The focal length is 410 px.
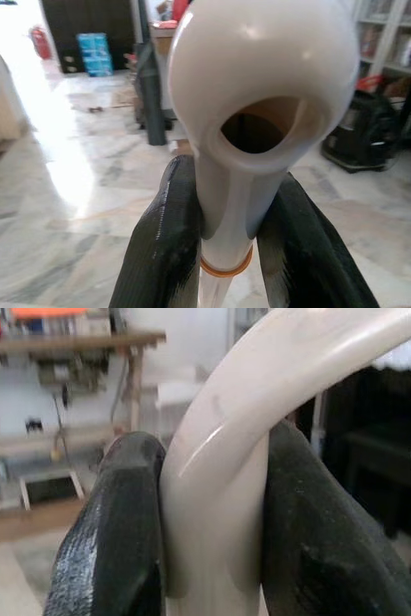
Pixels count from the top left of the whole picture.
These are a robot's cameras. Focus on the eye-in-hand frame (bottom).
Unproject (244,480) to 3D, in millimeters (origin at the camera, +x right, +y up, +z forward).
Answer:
(6, -3, 65)

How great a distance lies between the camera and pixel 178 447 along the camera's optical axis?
6.9 centimetres

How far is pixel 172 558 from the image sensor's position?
75 mm

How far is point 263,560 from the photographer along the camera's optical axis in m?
0.075

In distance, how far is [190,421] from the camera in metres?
0.068

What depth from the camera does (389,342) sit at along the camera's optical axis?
0.064 m

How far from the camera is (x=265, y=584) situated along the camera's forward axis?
7.4cm

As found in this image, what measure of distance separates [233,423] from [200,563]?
0.028m

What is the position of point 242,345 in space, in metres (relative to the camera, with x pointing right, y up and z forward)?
(0.006, 0.020, 0.070)

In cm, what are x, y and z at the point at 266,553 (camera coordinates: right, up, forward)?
(1.0, -1.6, 7.2)

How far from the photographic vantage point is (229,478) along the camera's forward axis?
0.065 m

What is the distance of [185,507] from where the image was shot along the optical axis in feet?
0.224

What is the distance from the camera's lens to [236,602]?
0.081 meters
